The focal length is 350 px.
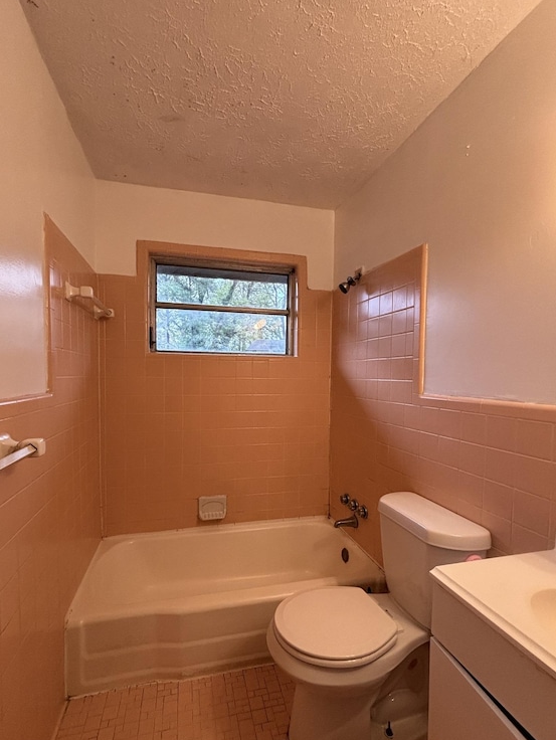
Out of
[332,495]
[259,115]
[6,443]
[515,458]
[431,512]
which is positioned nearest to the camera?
[6,443]

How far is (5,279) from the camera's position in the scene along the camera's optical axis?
35.9 inches

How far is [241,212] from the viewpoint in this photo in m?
2.19

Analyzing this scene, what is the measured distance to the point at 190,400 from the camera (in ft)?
6.82

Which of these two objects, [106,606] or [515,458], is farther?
[106,606]

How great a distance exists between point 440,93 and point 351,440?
1601 millimetres

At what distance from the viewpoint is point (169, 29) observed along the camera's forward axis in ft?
3.67

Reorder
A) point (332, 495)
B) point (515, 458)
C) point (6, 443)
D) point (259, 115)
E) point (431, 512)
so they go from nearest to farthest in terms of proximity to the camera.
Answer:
point (6, 443) < point (515, 458) < point (431, 512) < point (259, 115) < point (332, 495)

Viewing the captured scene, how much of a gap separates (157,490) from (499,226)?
80.4 inches

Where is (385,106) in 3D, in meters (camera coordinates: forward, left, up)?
(1.44, -0.42, 1.02)

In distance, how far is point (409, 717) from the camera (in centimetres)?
121

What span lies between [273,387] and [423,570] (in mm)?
1316

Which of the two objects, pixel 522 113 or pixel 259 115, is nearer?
pixel 522 113

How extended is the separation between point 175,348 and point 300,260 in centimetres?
98

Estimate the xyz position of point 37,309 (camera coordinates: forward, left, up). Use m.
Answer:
(1.13, 0.80, 0.20)

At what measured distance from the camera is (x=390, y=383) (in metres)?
1.69

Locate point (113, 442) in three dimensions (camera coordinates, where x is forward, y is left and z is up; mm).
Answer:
(1958, 969, -436)

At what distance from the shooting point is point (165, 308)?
2147mm

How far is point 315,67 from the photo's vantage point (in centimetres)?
126

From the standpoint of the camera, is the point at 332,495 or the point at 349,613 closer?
the point at 349,613

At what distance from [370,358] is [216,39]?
4.61 feet

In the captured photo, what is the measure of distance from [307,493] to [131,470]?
1124 millimetres

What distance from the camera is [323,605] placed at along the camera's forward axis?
125cm
